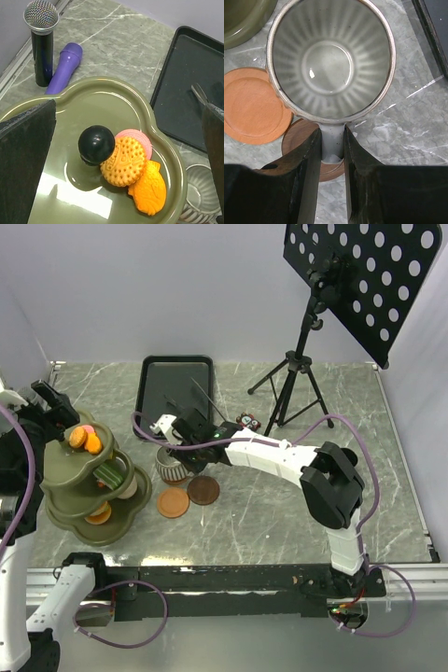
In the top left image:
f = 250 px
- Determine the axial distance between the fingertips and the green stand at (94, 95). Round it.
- About 0.09 m
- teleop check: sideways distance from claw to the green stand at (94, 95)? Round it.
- Left by 0.05 m
